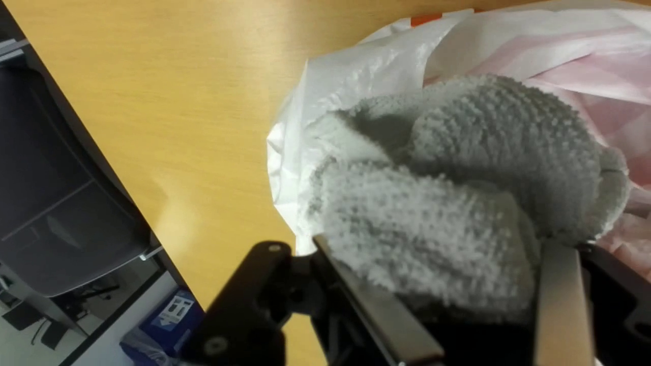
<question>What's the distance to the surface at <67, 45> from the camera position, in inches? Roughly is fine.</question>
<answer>22 in</answer>
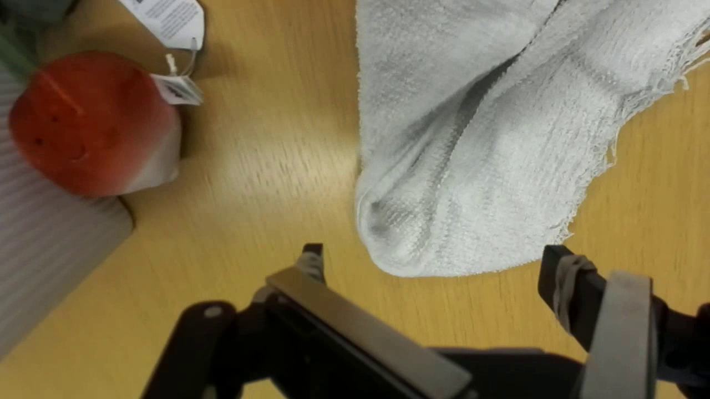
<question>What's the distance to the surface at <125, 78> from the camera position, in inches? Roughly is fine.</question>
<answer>8 in</answer>
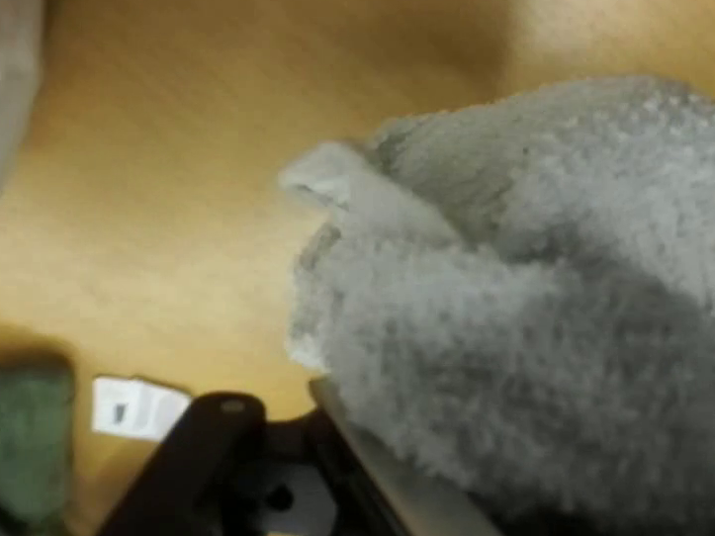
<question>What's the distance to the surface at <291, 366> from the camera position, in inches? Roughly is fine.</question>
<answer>12 in</answer>
